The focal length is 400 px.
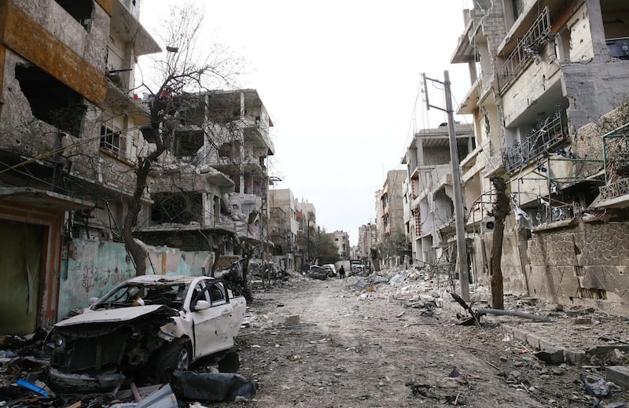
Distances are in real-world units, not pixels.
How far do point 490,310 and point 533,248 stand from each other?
434 centimetres

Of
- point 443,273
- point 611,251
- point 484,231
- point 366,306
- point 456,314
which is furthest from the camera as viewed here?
point 443,273

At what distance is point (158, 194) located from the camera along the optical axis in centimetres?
2516

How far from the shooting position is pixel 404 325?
10805mm

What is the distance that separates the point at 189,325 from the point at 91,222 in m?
12.7

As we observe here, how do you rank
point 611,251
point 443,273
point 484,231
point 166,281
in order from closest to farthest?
point 166,281, point 611,251, point 484,231, point 443,273

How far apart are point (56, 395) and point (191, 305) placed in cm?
208

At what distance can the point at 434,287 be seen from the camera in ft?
68.3

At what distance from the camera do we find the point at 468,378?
220 inches

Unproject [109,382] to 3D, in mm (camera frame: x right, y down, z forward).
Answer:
(-2372, 2067, 4672)

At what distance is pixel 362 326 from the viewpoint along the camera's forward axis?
10805 millimetres

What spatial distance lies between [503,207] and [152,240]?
24355mm

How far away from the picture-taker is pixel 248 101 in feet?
130

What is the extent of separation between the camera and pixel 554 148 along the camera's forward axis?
14.9 m

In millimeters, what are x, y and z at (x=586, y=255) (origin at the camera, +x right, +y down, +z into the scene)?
(7090, 1330, 10500)

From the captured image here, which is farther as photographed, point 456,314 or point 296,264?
point 296,264

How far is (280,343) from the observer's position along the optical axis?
8.63m

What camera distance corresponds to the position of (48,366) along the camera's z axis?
5090 mm

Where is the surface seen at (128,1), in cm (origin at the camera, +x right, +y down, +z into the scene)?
(-861, -935, 1867)

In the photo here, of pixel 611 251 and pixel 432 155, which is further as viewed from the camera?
pixel 432 155

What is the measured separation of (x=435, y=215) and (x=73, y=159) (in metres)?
28.8

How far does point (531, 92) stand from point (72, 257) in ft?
57.4

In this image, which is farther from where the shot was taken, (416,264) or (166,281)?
(416,264)
